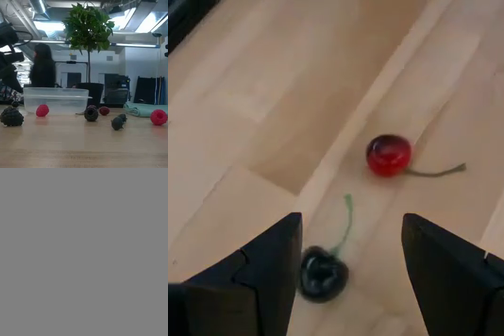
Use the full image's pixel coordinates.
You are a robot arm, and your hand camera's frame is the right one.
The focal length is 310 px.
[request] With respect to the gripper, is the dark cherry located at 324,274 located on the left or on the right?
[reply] Left, no doubt.
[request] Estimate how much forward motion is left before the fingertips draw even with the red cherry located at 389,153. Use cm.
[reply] Still 5.1 centimeters.
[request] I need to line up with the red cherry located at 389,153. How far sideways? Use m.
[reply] About 0.021 meters right.
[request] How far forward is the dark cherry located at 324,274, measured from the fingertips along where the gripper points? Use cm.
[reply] 1.4 centimeters forward.
